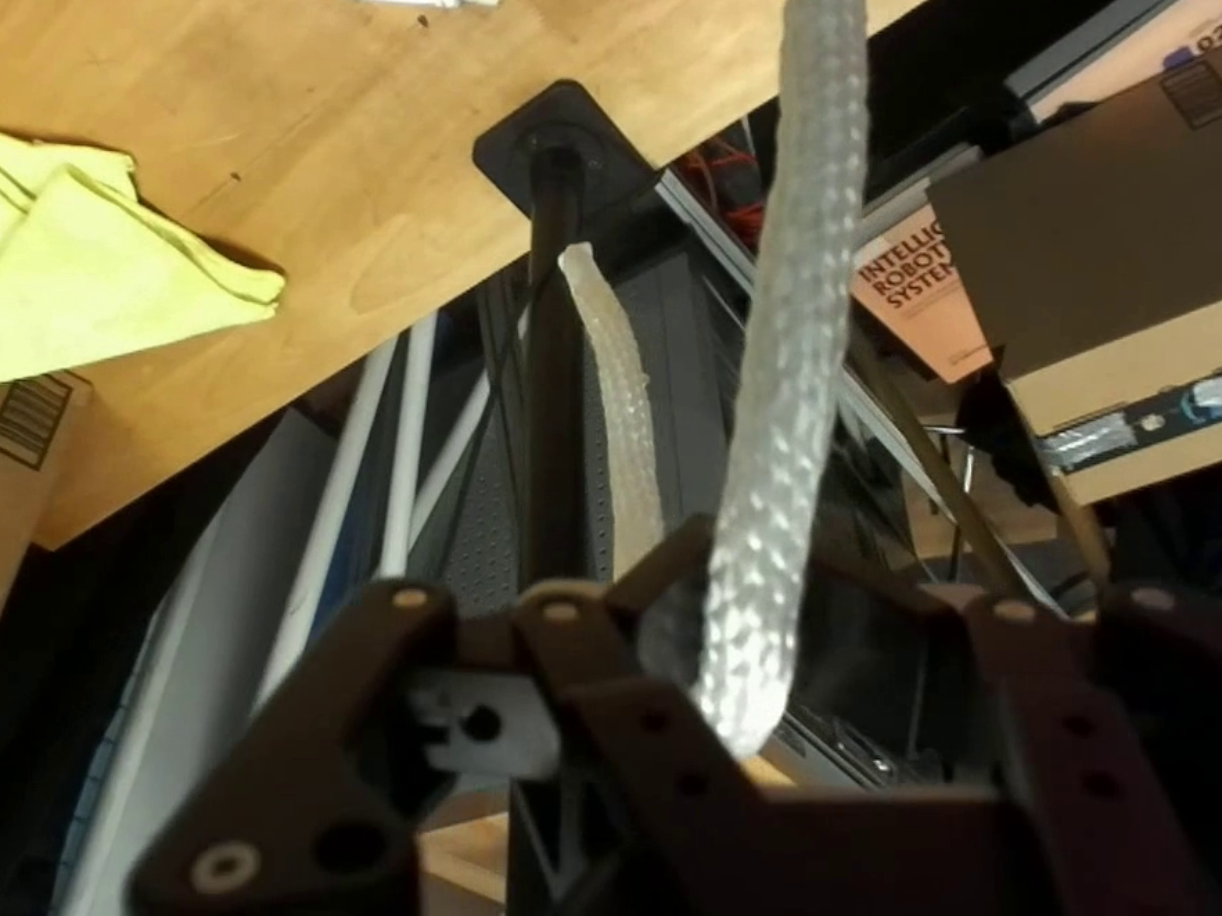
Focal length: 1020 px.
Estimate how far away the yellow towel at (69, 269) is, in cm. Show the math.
Physical size ≈ 13.4 cm
Opposite edges: (42, 144), (90, 362)
Size in pixels = √((90 − 42)² + (362 − 144)²) = 223 px
Depth = focal length × physical size / size in pixels = 1020 × 13.4 / 223 = 61.3 cm
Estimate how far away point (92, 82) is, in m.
0.56
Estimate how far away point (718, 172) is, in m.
1.58
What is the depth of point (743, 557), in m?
0.13
